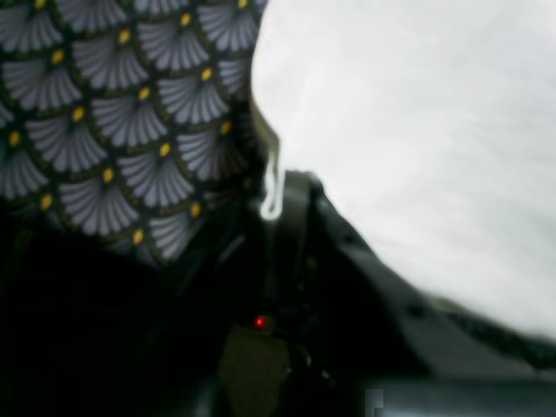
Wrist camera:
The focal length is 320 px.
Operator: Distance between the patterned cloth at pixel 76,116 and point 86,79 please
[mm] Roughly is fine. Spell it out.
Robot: eighteen millimetres
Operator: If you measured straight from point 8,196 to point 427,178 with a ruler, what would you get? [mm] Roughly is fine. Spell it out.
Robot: one hundred eighty millimetres
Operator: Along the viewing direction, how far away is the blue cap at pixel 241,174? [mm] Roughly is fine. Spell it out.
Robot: not visible
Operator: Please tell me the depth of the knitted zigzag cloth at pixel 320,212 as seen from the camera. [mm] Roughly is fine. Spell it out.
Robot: knitted zigzag cloth not visible
